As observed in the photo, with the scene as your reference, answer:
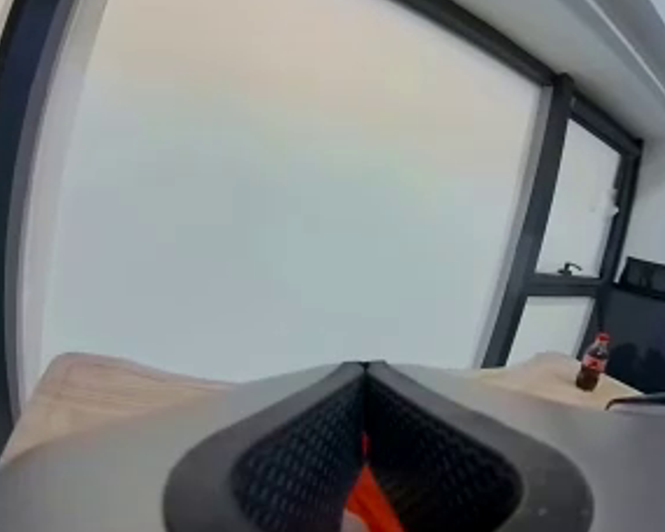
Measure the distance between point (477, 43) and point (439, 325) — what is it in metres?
1.032

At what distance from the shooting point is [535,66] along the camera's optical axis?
107.3 cm

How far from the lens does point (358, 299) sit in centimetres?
111.8

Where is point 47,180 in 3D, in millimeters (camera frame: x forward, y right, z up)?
(707, -684, 172)

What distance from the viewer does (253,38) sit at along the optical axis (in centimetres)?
76.5

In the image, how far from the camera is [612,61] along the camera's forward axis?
0.873 meters

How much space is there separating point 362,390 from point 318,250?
908mm

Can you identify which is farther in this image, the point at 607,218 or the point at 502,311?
the point at 607,218

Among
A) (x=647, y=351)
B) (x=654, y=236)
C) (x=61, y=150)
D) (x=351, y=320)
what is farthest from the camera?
(x=654, y=236)

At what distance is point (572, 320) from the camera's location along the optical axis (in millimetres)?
1705

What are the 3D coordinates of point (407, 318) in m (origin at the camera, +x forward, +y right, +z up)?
(1.224, 0.256, -0.187)

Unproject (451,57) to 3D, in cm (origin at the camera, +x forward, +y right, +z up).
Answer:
(98.8, 39.4, 68.2)

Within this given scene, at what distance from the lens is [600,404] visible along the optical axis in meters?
0.757

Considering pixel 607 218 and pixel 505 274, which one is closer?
pixel 505 274

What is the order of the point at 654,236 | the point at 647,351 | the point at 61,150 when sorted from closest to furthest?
the point at 61,150 < the point at 647,351 < the point at 654,236

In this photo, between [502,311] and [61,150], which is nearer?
[61,150]

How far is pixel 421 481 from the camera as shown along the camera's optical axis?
9.0cm

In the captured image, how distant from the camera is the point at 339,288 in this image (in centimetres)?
107.7

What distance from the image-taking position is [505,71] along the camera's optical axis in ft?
3.565

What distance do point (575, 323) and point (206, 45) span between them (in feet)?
6.930

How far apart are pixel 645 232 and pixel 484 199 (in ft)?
3.997

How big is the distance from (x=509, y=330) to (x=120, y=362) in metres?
1.346

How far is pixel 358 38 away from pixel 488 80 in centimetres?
54.0
